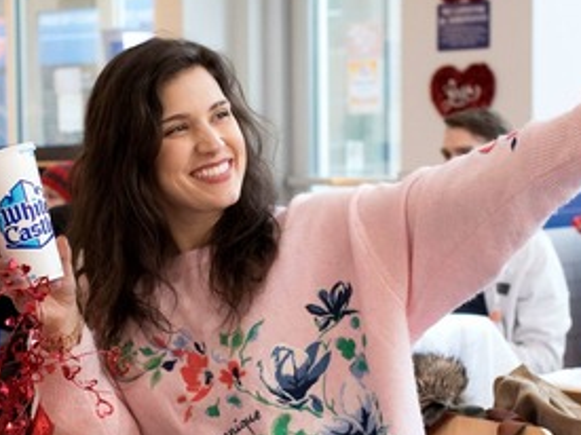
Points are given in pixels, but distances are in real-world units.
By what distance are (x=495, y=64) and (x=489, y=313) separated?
9.98 ft

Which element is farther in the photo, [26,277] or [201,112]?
[201,112]

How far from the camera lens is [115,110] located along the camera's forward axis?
7.58 feet

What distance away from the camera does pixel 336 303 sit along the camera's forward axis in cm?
215

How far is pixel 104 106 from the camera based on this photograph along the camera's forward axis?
2.33m

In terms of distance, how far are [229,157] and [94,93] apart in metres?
0.25

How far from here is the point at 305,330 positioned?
2147 millimetres

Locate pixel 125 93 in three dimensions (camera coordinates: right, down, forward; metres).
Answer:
(-0.25, -0.19, 2.30)

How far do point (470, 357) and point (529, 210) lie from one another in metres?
1.58

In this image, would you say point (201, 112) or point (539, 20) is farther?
point (539, 20)

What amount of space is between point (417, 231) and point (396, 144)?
6.56 meters

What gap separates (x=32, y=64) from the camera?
9.61 metres

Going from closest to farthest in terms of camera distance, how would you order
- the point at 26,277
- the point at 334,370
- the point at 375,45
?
the point at 26,277 → the point at 334,370 → the point at 375,45

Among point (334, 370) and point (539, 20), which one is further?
point (539, 20)

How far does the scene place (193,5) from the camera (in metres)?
8.66

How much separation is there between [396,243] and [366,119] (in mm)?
6678

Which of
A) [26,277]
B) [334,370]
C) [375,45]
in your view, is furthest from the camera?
[375,45]

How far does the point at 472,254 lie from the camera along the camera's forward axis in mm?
2037

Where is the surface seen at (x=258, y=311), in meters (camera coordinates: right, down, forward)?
(-0.05, 0.14, 2.17)

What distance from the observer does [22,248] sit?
1.76 metres

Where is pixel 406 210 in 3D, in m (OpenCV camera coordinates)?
(0.16, -0.01, 2.12)

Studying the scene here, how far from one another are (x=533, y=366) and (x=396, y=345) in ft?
7.26

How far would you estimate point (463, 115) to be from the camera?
15.1ft
